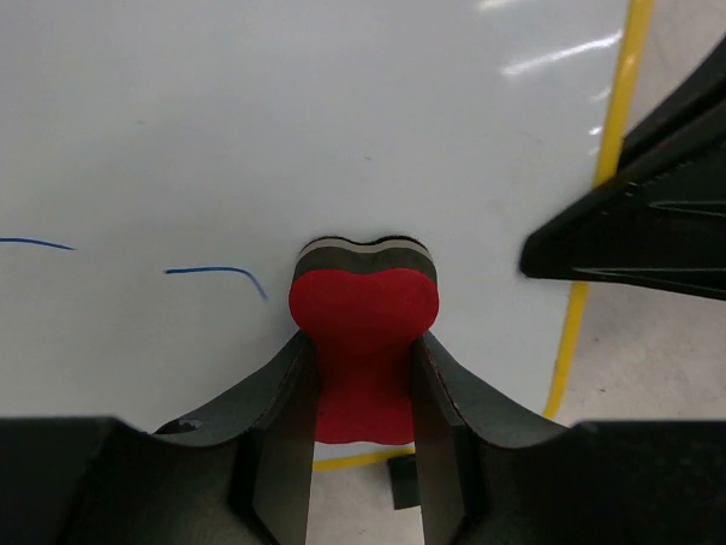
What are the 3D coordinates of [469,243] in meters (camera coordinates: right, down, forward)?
(0.033, -0.009, 0.145)

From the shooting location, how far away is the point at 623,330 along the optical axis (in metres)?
0.237

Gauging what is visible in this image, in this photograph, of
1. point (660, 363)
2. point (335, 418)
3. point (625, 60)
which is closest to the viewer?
point (625, 60)

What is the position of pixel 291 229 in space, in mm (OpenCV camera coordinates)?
(-21, -13, 141)

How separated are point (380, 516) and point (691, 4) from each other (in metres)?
0.342

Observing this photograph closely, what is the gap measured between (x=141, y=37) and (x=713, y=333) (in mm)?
279

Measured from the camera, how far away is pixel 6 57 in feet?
0.383

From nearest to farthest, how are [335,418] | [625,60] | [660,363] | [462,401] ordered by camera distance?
[462,401]
[625,60]
[335,418]
[660,363]

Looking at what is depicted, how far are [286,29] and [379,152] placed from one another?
0.124ft

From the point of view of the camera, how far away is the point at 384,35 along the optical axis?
0.382 feet

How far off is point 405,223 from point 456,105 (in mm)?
35

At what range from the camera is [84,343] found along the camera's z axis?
0.525 feet

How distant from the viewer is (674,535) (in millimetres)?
30

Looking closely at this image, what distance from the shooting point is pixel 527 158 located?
13.3 cm

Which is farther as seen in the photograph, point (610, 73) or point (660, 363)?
point (660, 363)

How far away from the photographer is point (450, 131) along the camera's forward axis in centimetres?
12.8

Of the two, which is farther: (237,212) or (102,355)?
(102,355)

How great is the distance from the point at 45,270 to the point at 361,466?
0.478 ft

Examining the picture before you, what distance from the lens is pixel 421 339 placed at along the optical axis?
0.416 ft

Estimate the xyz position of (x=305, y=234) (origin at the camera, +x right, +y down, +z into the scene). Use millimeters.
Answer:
(-17, -11, 142)

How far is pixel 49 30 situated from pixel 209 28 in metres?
0.038

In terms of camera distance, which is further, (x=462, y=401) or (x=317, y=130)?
(x=317, y=130)

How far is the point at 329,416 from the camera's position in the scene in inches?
5.73
